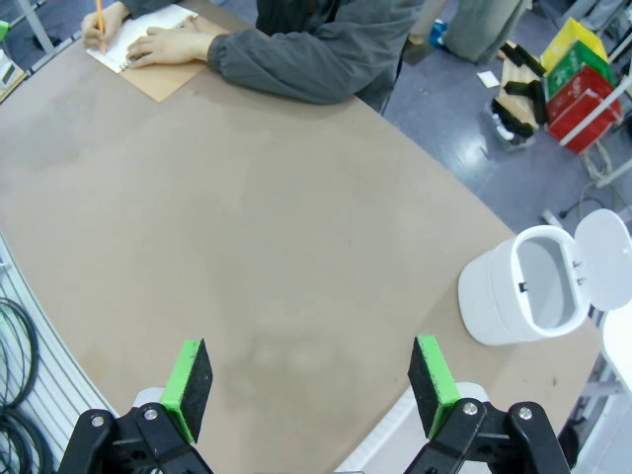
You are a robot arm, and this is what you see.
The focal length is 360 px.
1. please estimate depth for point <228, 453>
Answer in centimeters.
Close to 38.9 centimeters.
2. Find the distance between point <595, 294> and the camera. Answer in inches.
About 13.2 inches.
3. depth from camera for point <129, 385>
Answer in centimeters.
Looks like 39.9 centimeters.
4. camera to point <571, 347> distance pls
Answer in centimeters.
Approximately 47.4 centimeters.
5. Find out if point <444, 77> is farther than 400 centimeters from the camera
No.
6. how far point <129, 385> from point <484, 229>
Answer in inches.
They're about 22.0 inches apart.
